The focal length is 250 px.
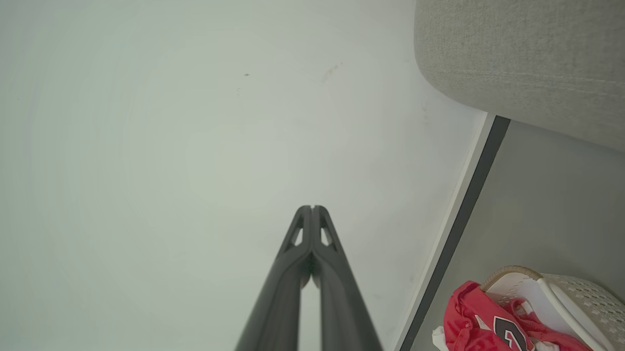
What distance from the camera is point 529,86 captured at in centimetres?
19.8

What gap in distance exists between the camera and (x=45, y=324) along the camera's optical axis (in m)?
0.721

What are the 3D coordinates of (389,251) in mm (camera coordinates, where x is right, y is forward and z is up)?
(223, 701, -223)

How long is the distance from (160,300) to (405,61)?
923mm

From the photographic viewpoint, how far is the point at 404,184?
62.4 cm

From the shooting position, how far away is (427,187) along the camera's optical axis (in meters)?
0.631

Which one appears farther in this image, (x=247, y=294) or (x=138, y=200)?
(x=247, y=294)

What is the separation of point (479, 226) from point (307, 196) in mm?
467

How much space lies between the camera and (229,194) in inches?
23.80

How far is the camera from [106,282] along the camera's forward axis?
679mm

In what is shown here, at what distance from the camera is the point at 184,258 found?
0.667 m

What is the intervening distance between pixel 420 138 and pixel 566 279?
37.1 centimetres

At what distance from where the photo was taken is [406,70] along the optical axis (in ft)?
1.724

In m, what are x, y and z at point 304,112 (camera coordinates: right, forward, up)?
(-0.019, 0.545, 0.134)

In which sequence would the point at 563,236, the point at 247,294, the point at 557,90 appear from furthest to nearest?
the point at 247,294 > the point at 563,236 > the point at 557,90

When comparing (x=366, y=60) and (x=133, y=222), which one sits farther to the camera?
(x=133, y=222)

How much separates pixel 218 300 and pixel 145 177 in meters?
0.424

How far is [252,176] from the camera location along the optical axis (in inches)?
23.27

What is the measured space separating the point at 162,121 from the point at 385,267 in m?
0.690

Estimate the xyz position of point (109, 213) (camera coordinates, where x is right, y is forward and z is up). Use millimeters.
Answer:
(-511, 602, -94)

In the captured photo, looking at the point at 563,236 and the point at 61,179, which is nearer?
the point at 563,236

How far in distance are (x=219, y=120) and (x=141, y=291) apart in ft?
1.908

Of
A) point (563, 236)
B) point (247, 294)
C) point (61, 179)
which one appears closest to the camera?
point (563, 236)
